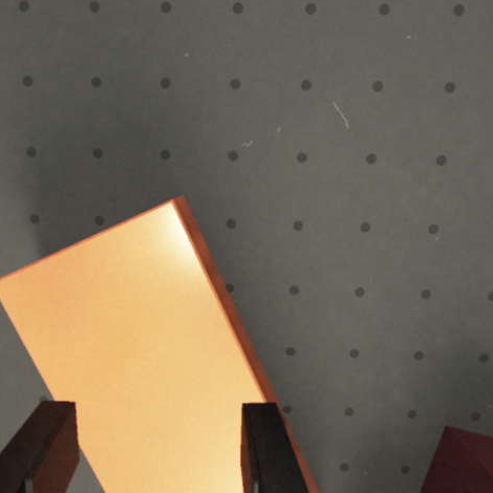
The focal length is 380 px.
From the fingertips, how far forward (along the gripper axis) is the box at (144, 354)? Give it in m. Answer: 0.024
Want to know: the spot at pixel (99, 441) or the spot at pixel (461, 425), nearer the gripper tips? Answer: spot at pixel (99, 441)
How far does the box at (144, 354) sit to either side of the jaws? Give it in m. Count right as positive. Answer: -0.008
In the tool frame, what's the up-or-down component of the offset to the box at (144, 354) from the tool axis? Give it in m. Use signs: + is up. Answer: +0.012
